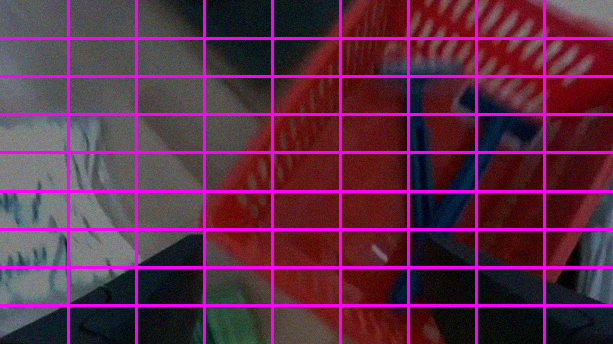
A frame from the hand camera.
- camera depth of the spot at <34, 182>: 17 cm
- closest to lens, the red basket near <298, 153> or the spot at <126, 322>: the spot at <126, 322>
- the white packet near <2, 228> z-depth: 16 cm
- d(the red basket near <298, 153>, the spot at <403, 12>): 9 cm
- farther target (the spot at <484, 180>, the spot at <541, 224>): the spot at <484, 180>
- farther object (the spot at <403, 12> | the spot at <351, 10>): the spot at <403, 12>
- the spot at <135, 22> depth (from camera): 22 cm
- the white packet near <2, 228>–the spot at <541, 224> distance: 22 cm
